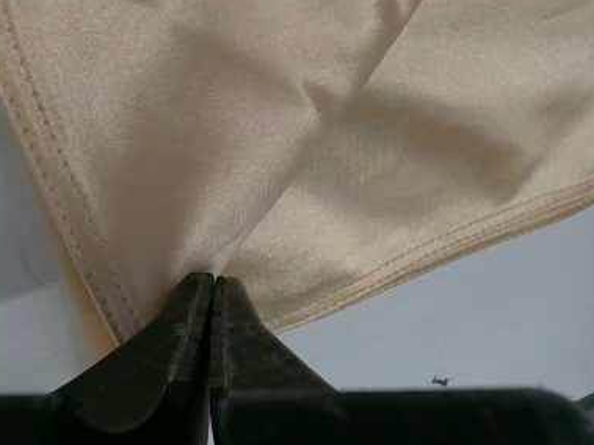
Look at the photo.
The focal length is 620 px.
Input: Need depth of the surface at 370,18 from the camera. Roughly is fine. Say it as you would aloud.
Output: Fifteen centimetres
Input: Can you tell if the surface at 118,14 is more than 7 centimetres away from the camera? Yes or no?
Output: Yes
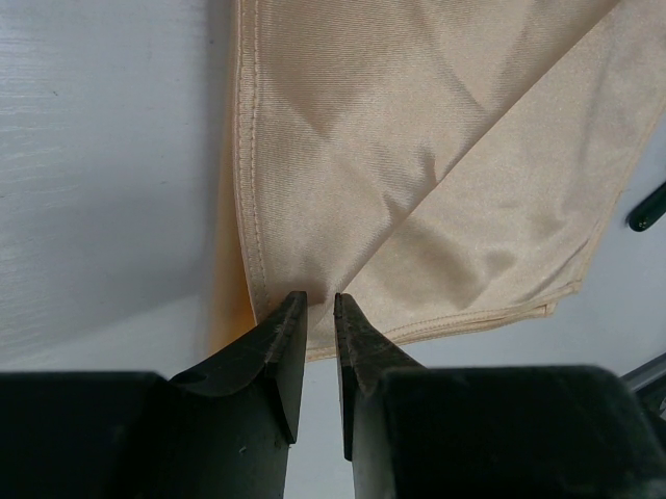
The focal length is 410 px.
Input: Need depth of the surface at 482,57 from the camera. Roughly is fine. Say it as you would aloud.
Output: Sixteen centimetres
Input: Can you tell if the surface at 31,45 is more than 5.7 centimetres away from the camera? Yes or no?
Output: Yes
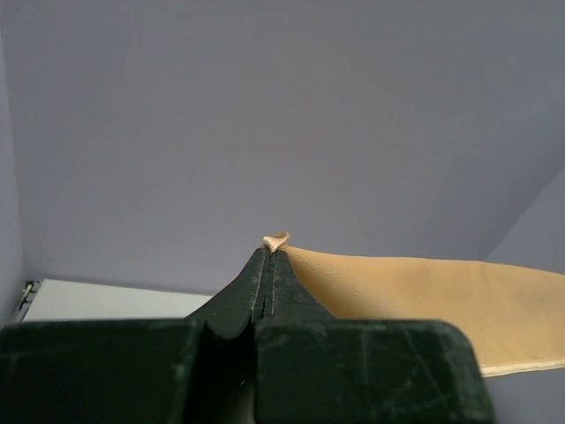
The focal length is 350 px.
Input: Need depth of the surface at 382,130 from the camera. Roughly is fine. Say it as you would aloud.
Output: Sixty-nine centimetres
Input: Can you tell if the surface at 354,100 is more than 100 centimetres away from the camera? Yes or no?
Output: No
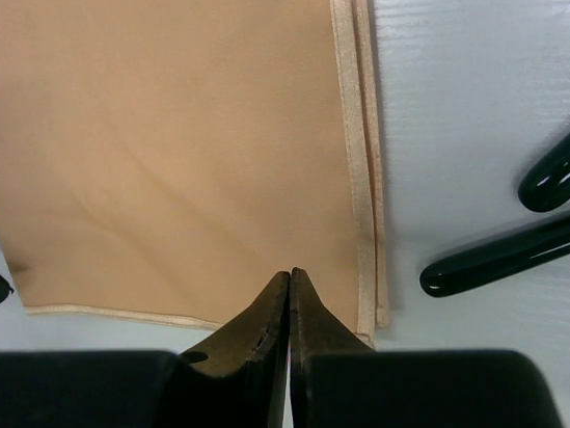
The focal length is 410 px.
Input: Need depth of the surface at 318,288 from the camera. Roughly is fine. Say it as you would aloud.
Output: Nineteen centimetres
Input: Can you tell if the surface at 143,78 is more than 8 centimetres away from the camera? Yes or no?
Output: Yes
